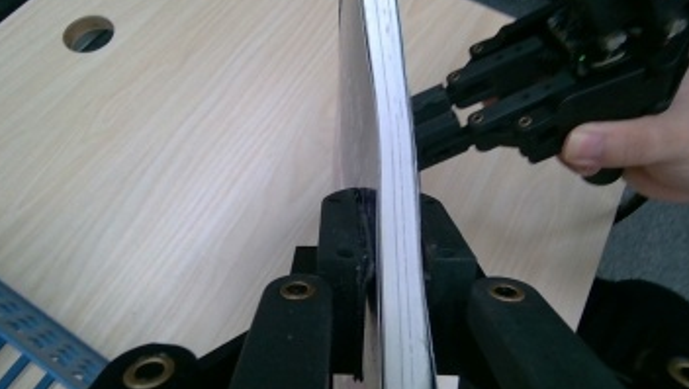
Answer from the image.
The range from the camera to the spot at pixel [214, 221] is 346 millimeters.
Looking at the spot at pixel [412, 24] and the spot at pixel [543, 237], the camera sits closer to the spot at pixel [543, 237].
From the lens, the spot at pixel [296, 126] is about 387 millimeters away.
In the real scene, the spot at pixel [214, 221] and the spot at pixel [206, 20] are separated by 223 millimeters, point to point.
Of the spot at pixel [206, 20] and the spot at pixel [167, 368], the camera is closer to the spot at pixel [167, 368].
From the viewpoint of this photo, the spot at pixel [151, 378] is 59 millimeters away.
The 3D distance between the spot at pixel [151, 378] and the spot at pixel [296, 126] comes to 340 millimeters.
